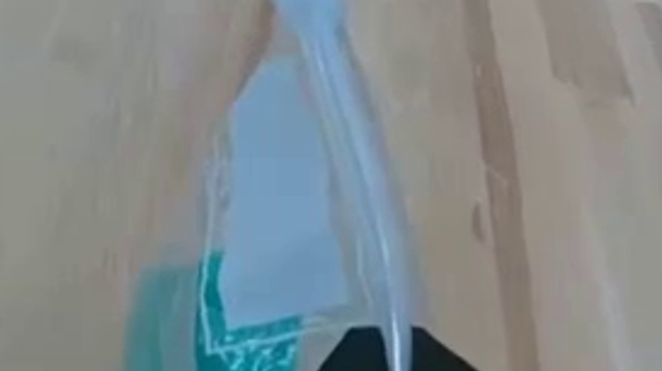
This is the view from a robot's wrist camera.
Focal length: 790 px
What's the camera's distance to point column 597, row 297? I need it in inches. 11.9 in
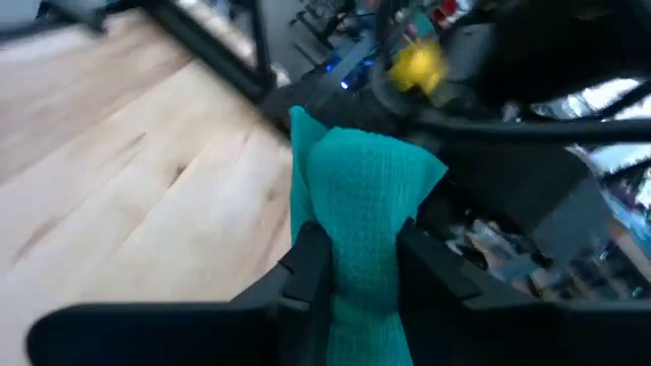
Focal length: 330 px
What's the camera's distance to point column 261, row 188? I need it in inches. 16.3 in
